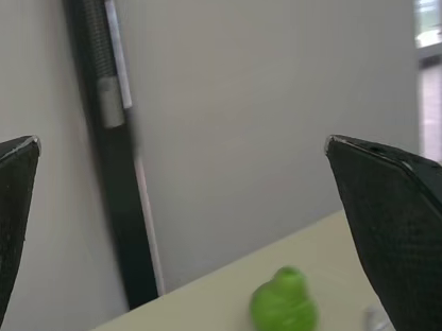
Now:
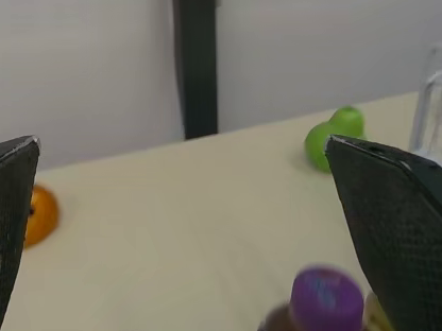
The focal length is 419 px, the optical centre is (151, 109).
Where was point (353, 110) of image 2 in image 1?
[292, 273]
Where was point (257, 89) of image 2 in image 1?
[192, 228]
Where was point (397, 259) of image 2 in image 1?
on the gripper
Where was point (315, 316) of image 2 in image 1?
out of view
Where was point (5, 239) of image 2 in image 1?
on the gripper
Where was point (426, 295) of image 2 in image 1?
on the gripper
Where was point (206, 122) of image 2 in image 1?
[143, 274]
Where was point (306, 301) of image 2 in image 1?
out of view
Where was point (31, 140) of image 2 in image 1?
on the gripper
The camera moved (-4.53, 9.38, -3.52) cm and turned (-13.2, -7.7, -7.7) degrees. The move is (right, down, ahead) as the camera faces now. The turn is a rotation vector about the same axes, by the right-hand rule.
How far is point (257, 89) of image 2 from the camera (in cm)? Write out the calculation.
Match in image 1: (192, 228)
Lens distortion: small
Corrected for the turn = (192, 228) rotated by (13.2, 7.7, 7.7) degrees = (238, 138)
Parallax in y = 138 - 89 = 49 px
Pixels from centre = 138 - 109 = 29 px
Depth = (focal length * move down - pixels from centre * move ahead) / parallax = (419 * 9.38 - 29 * (-3.52)) / 49 = (3930.22 - (-102.08)) / 49 = 4032.3 / 49 = 82.3 cm
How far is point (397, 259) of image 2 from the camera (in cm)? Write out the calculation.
Match in image 1: it moves with the camera, so can't triangulate
Depth ≈ 7.5 cm
